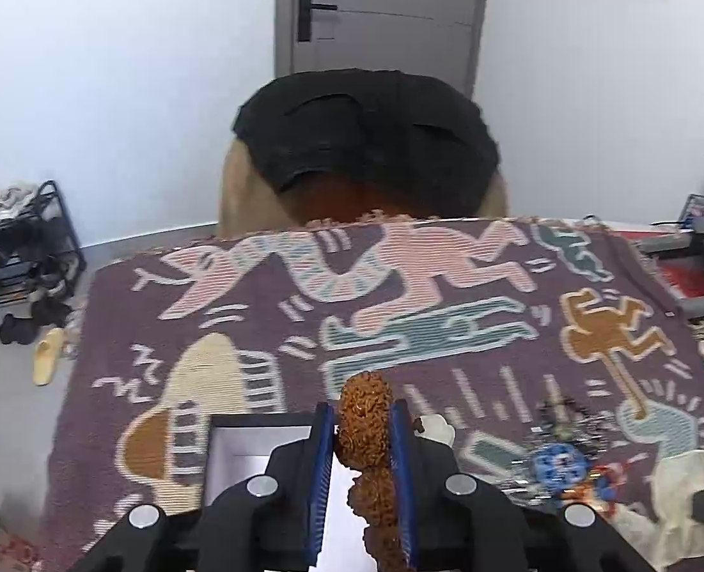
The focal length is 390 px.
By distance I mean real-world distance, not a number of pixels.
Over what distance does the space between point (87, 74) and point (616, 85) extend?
73.74 inches

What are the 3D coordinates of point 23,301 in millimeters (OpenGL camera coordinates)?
(-1560, -42, -1382)

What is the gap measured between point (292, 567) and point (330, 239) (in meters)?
0.421

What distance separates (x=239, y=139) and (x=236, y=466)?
0.516m

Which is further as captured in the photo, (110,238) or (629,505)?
(110,238)

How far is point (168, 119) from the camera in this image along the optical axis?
139.5cm

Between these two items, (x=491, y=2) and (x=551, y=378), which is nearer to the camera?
(x=551, y=378)

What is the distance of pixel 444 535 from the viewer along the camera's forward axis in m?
0.067

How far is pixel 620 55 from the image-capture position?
80.2 centimetres

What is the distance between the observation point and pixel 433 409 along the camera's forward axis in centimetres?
31.3

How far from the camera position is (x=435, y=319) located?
39.5cm

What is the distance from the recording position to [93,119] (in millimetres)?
1266

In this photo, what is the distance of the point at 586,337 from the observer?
0.383 m

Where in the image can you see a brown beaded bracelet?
(366, 429)

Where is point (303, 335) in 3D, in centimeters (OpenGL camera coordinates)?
(-4.7, -4.8, -37.3)

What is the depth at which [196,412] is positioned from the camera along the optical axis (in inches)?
11.73

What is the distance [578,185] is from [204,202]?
60.46 inches

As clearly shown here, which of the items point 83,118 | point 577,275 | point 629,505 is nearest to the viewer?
point 629,505
